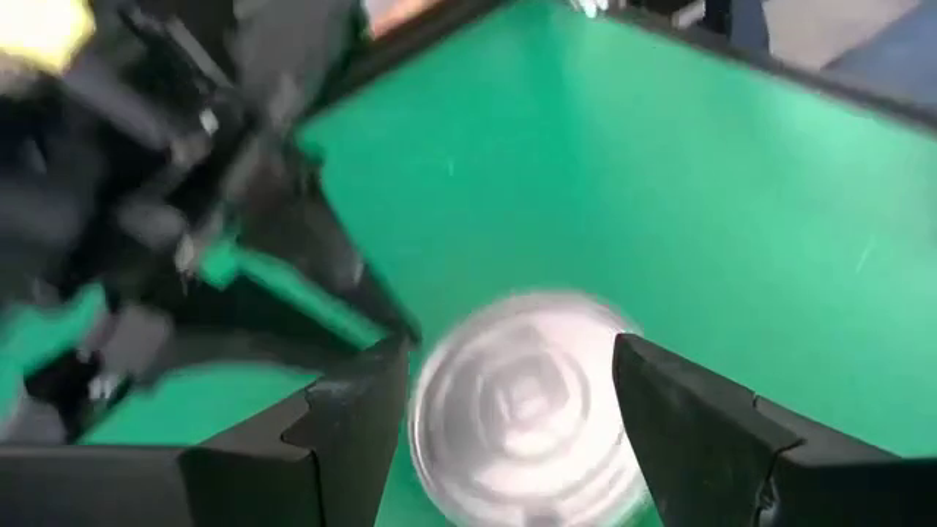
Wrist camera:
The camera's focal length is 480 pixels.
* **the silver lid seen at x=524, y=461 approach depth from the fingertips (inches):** 0.8
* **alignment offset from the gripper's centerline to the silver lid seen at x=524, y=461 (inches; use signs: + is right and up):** [0.2, -2.0]
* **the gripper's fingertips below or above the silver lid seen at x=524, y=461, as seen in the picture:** above
